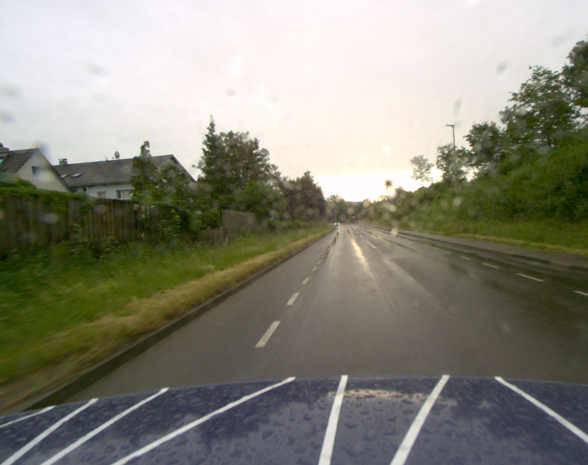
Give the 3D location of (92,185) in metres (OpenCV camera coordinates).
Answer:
(-22.66, -5.50, 39.32)

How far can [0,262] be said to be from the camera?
7.72 meters

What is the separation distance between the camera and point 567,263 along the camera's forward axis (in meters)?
7.47

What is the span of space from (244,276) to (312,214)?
5150 centimetres

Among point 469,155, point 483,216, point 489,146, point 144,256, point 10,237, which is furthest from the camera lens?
point 469,155

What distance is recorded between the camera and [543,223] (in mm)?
13206

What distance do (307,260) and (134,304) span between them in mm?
8622

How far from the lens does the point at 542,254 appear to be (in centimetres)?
945

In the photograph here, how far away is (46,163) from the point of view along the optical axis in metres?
27.2

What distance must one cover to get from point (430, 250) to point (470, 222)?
9956mm

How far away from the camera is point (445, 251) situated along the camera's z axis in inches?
525

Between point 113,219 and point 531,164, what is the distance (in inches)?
1015

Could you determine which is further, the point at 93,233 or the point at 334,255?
the point at 334,255

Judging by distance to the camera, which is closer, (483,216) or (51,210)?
(51,210)

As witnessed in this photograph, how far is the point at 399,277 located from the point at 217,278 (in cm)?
498

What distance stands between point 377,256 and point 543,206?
9134 millimetres

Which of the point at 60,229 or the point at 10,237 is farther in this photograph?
the point at 60,229

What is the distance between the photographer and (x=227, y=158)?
103ft

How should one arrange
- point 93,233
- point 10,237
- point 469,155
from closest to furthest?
point 10,237 < point 93,233 < point 469,155

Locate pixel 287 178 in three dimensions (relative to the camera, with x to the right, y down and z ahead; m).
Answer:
(-0.49, -7.55, 42.81)

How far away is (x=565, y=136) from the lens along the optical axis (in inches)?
726

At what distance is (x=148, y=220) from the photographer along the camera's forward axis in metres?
12.4

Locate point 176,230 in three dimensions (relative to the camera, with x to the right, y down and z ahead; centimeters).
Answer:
(-457, -10, 1319)
